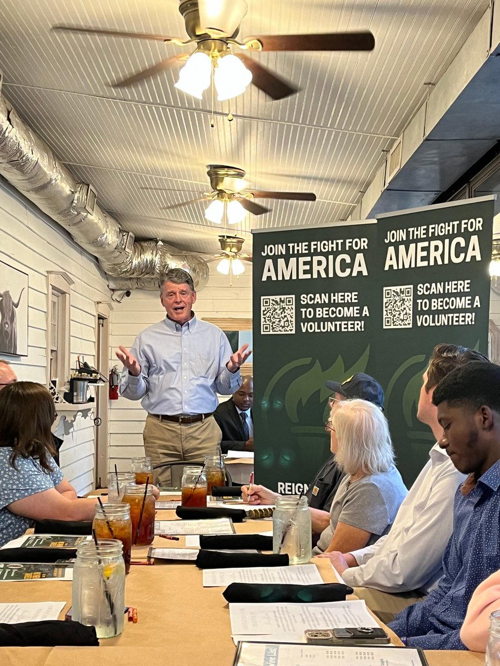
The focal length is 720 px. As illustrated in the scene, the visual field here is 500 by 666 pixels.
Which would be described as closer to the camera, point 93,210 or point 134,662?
point 134,662

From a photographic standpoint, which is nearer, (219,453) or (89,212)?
(219,453)

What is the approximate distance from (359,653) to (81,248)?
24.1ft

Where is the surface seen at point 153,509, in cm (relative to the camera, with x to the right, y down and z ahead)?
(-30, 54, 220)

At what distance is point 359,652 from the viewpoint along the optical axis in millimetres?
1223

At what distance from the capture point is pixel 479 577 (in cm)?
167

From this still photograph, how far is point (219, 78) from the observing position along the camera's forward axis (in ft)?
9.80

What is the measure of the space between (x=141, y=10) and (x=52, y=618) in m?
2.84

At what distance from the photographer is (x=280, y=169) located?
18.5 feet

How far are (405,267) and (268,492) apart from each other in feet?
5.21

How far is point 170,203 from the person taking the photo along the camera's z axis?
7.15 metres

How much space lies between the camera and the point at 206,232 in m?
8.29

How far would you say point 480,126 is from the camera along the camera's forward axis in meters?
3.85

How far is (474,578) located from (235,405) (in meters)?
4.84

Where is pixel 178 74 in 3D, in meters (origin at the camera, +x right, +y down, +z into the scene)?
(-0.40, -1.43, 3.96)

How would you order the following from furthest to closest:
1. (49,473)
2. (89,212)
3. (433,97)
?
(89,212)
(433,97)
(49,473)

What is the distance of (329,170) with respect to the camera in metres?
5.61

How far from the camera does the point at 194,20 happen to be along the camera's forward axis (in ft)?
10.2

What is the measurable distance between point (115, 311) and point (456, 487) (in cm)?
832

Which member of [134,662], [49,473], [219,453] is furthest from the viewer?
[219,453]

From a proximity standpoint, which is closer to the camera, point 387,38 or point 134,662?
point 134,662

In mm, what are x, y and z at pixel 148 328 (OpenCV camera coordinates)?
(-625, -26, 4422)

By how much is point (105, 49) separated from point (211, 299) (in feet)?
21.8
